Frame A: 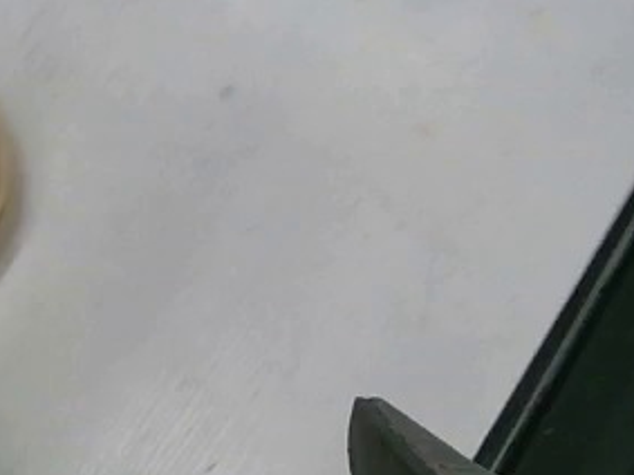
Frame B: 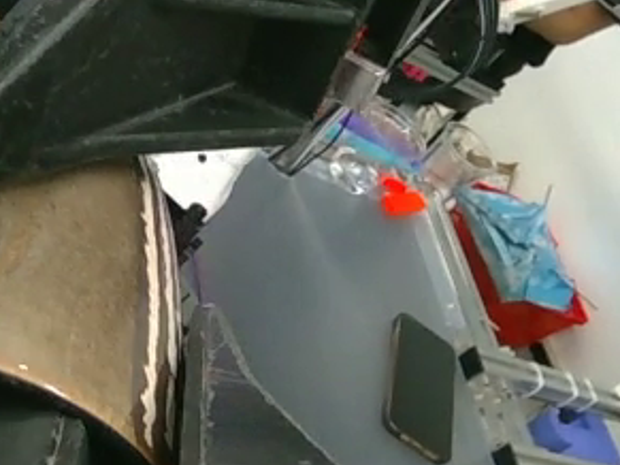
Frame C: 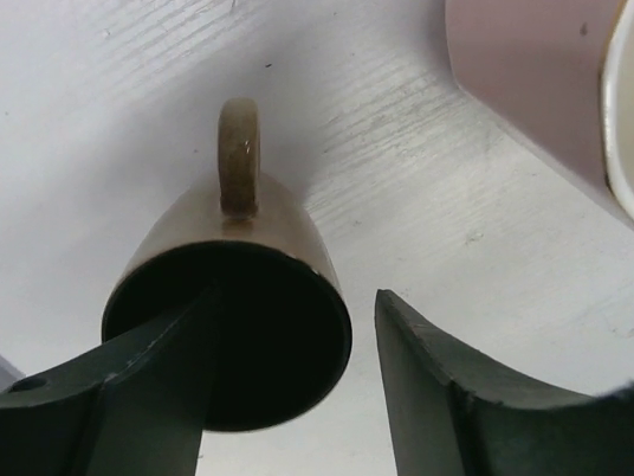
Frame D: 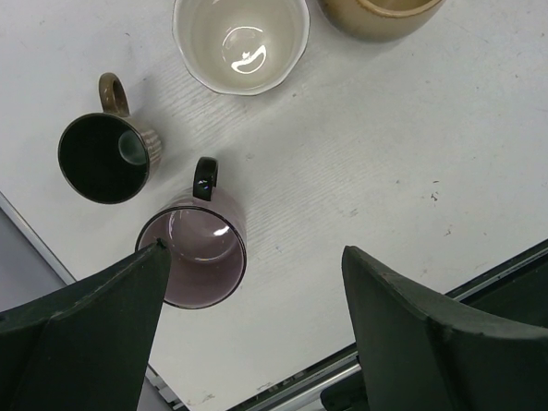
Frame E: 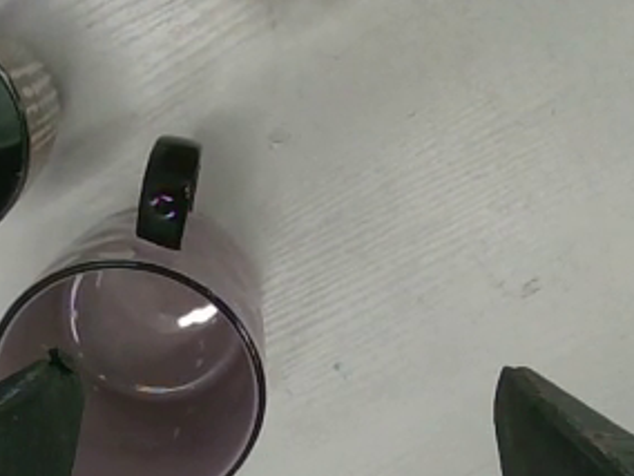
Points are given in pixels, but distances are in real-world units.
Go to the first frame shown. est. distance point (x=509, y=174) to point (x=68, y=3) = 25.1 centimetres
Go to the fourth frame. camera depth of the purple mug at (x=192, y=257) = 36.7 centimetres
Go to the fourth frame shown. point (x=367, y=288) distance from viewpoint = 11.3 centimetres
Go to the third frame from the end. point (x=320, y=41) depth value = 17.2 centimetres
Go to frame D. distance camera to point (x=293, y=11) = 22.9 centimetres
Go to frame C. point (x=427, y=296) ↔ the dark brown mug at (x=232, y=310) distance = 10.3 centimetres
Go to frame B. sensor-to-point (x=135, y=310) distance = 11.3 centimetres
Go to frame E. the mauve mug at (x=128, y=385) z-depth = 35.5 centimetres
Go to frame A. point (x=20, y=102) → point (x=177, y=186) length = 8.4 centimetres
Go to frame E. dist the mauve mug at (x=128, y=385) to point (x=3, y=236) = 7.8 centimetres
